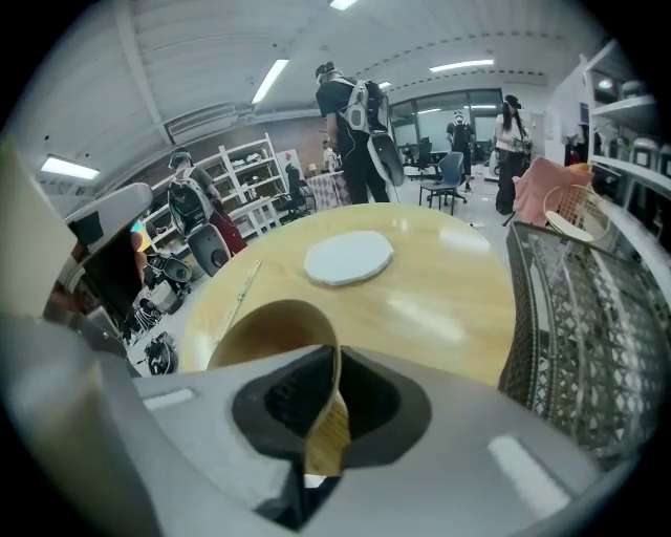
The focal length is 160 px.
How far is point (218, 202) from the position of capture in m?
1.07

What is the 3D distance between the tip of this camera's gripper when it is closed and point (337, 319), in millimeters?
69

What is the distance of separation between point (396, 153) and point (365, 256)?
51.46 inches

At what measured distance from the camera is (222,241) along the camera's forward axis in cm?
110.3

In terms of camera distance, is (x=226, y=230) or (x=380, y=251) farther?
(x=226, y=230)

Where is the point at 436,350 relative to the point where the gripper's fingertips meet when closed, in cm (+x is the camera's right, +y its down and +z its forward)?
(9.6, 2.3, 1.1)

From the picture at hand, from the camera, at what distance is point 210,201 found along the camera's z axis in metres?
0.99

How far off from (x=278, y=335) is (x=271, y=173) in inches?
150.68

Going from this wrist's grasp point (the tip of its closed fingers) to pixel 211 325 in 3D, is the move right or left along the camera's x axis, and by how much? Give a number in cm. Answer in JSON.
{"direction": "left", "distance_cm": 20.3}

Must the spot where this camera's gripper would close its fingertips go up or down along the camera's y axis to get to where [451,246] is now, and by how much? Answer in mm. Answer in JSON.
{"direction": "up", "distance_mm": 85}

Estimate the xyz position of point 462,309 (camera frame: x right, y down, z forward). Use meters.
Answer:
(0.133, 0.046, 0.137)

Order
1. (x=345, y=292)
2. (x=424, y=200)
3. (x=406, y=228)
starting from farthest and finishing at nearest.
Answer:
(x=424, y=200), (x=406, y=228), (x=345, y=292)

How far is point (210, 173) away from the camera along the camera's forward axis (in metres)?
2.28

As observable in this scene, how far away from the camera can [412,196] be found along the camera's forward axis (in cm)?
268.3

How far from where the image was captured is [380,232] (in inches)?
12.18

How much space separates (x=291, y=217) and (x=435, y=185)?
262.3cm

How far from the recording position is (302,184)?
2.90m

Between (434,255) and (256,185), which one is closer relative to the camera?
(434,255)

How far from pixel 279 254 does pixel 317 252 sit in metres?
0.11

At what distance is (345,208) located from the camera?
494 mm

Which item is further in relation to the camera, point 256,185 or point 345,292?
point 256,185

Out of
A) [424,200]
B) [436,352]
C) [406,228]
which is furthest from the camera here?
[424,200]

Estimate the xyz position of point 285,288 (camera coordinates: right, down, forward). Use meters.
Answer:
(-0.082, 0.035, 0.240)

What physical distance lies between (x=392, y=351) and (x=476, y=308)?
0.10 meters

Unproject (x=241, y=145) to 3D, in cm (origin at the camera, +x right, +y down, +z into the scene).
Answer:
(-206.1, -261.8, 256.0)

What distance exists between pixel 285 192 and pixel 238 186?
101.4cm

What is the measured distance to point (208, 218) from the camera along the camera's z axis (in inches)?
38.23
